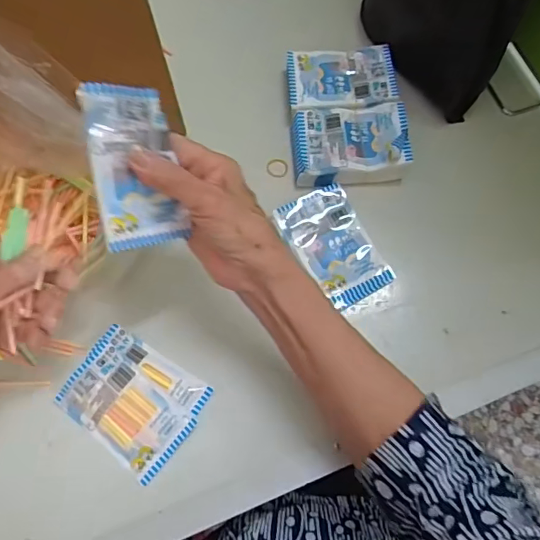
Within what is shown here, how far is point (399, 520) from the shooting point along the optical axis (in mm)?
334

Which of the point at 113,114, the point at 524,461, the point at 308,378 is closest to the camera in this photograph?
the point at 113,114

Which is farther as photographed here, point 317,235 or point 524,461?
point 524,461

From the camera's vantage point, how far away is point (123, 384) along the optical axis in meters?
0.405

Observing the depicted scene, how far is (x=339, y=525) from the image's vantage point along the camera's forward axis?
1.451 feet

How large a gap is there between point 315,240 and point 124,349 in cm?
19.3

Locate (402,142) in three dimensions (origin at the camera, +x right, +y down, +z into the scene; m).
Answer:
(0.124, -0.119, 0.455)

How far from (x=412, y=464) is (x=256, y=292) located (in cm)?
15.2

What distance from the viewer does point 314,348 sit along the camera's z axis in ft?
1.099

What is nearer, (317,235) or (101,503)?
(101,503)

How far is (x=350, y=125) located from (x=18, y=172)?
0.301 metres

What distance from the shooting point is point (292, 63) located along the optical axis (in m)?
0.493

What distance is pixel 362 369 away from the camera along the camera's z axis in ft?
1.076

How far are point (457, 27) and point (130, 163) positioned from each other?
0.306 metres

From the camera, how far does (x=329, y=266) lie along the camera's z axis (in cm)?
44.7

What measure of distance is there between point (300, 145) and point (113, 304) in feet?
0.742

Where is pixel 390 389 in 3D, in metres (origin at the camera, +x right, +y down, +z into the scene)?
(0.080, 0.079, 0.326)

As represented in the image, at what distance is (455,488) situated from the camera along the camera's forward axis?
309mm

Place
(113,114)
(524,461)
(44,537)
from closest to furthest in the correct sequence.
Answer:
(113,114)
(44,537)
(524,461)

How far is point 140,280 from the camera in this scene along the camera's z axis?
45.5 cm

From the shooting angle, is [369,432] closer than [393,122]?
Yes

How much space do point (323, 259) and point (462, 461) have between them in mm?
203

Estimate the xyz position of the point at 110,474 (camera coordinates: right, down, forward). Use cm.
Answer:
(-12.7, 16.3, 39.8)
